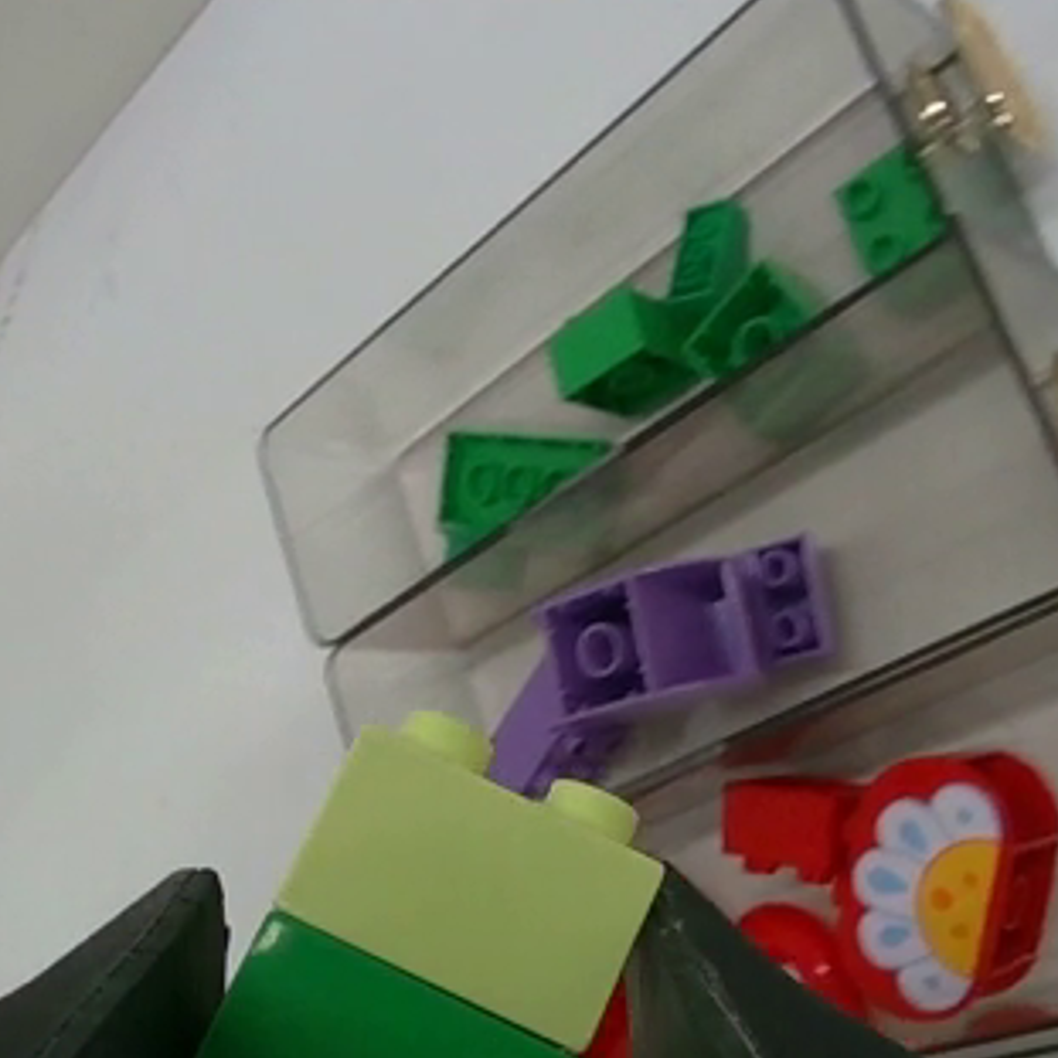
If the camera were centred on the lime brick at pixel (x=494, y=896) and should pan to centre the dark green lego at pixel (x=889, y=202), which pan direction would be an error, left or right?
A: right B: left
B
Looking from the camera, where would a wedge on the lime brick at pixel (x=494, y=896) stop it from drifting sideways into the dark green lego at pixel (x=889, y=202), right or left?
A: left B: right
B
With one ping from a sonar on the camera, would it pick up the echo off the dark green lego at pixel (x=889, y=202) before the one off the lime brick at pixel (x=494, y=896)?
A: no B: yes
A
